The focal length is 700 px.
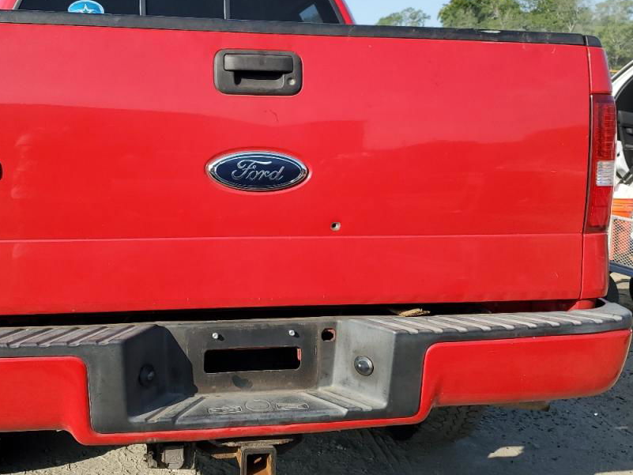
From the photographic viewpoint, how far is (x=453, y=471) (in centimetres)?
329

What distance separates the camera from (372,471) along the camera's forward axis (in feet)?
10.6

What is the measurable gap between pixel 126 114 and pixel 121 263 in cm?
44

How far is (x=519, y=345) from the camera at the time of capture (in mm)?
2266

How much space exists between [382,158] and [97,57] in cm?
91

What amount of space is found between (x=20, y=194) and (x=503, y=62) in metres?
1.55

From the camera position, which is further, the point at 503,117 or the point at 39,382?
the point at 503,117

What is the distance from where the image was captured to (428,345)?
7.13ft

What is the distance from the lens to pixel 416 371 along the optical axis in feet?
7.16

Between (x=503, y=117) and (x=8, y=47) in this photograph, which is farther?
(x=503, y=117)

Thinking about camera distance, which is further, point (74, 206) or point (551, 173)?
point (551, 173)

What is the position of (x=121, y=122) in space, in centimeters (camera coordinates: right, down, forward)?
(-56, -33, 197)

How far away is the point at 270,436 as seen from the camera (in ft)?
7.38

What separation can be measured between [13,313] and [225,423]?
70cm

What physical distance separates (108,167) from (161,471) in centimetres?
167

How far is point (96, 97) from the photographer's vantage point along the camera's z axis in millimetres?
1951

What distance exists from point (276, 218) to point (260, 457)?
788mm

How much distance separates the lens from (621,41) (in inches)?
1941

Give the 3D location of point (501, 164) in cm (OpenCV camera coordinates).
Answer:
(59, -23, 229)

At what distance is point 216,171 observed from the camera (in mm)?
2065

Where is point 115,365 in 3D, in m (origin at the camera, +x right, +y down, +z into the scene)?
(-0.56, 0.36, 1.95)
